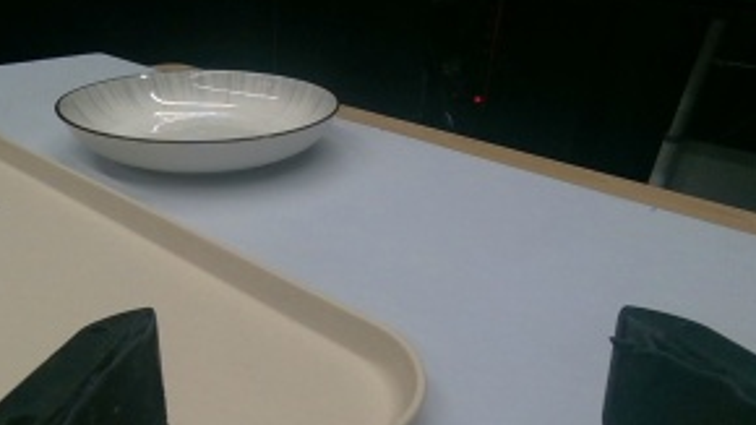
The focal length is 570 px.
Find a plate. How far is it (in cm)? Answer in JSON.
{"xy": [196, 113], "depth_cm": 43.9}
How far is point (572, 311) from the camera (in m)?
0.238
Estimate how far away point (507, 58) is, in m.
1.621
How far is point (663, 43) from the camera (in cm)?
141.5
